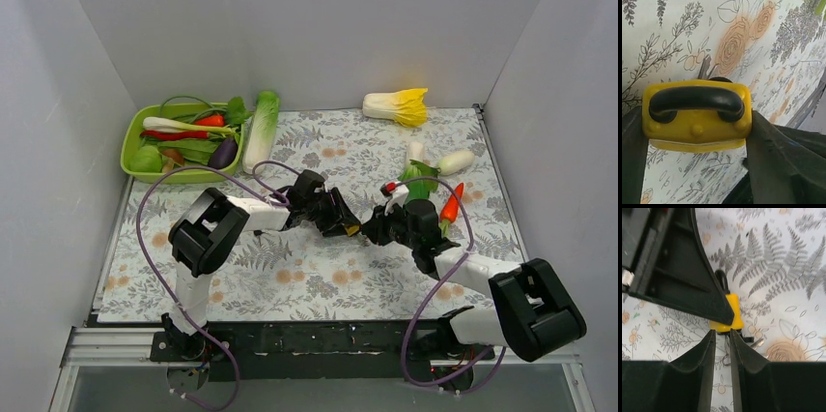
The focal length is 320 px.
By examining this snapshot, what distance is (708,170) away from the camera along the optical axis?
0.291 metres

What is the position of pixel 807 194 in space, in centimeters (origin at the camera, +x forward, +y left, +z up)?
(6.4, -1.6, -1.8)

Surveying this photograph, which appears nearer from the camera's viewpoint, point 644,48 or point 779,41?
point 644,48

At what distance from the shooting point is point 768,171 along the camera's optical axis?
3.79 inches

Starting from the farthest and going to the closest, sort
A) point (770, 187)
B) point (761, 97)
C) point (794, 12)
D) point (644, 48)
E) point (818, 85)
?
point (818, 85), point (761, 97), point (794, 12), point (644, 48), point (770, 187)

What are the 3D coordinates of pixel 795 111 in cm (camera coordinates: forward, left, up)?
(53.5, -11.8, -1.4)

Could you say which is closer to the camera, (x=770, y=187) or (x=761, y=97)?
(x=770, y=187)

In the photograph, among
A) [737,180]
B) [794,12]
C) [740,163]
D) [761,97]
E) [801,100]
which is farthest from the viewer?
[801,100]

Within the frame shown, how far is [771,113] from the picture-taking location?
0.397 m

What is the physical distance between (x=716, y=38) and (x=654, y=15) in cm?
6.1

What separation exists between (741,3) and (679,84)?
90 mm

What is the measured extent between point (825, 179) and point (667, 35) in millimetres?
99

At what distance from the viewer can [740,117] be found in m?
0.127

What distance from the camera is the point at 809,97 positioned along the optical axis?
59.5cm

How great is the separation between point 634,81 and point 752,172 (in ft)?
0.210

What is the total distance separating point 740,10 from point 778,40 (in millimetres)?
100

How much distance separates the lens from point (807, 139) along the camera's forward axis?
0.168 m

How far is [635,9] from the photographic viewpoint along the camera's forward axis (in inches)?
4.67

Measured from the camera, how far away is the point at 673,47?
153 mm

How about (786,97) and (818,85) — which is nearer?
(786,97)

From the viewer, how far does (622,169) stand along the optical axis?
96 mm

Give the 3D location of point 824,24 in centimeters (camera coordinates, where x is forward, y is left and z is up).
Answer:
(41.9, -13.2, 10.2)

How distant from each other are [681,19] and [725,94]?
58mm
